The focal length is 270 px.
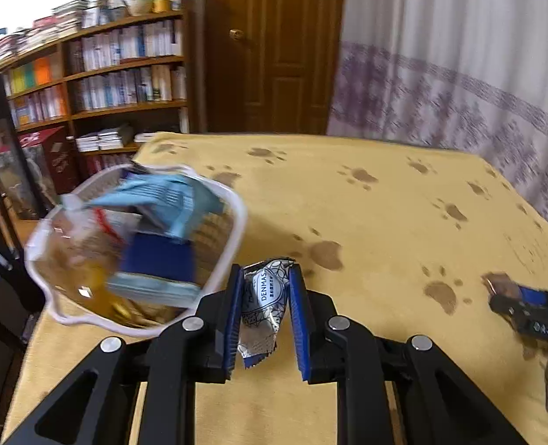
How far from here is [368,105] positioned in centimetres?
123.9

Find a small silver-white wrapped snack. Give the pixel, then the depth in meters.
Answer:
(263, 304), 0.113 meters

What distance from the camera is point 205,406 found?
157mm

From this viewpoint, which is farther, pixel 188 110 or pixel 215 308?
pixel 188 110

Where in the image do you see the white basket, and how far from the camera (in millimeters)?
(237,207), 229 millimeters

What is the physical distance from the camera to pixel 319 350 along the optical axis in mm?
73

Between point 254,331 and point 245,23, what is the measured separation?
1.652m

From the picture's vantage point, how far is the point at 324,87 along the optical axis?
5.043 feet

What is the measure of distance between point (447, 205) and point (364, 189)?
0.492ft

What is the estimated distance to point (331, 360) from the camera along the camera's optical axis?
0.070 metres

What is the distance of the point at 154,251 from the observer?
0.575 feet

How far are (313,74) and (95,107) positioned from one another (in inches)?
54.45

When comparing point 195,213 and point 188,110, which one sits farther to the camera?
point 188,110

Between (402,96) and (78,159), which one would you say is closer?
(402,96)

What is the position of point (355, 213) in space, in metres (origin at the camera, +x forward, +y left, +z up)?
(0.346, -0.108, 0.011)

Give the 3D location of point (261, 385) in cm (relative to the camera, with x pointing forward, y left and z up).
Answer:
(17.7, 0.8, -12.2)

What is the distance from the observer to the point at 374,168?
44.3cm

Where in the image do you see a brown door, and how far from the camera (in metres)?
(279,27), 1.282 metres

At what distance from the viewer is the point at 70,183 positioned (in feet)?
4.487

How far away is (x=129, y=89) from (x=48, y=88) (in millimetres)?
655
